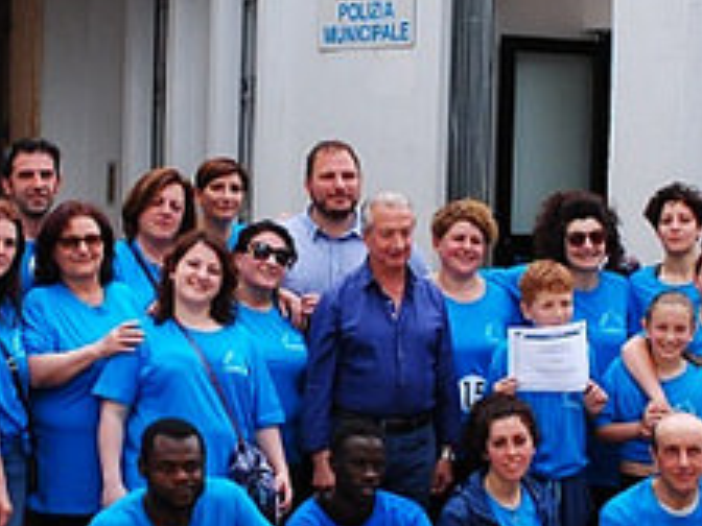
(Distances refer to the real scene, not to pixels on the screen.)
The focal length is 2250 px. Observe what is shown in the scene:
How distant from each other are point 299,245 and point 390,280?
0.63 m

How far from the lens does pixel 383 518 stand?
751 cm

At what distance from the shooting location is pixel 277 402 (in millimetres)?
7739

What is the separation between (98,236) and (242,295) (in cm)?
59

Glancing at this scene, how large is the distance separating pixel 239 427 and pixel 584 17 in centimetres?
587

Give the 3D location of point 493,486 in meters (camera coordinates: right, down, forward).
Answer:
(0.49, 0.77, 7.73)

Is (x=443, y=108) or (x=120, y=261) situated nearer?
(x=120, y=261)

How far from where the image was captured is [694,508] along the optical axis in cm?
766

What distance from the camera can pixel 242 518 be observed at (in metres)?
7.12

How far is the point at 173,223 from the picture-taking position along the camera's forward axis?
8115mm

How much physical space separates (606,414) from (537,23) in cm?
481

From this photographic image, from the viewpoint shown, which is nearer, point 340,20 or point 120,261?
point 120,261

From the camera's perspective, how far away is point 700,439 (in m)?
7.56

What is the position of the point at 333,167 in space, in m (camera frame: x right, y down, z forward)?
(-0.06, -0.35, 8.30)

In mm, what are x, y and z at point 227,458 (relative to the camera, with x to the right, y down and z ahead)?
(-415, 657, 7534)

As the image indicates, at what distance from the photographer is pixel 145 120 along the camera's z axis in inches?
543

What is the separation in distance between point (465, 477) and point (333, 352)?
27.6 inches

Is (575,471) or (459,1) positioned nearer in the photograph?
(575,471)

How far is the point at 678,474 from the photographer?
7561mm

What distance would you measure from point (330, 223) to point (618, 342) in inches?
45.5

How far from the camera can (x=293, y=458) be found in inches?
316
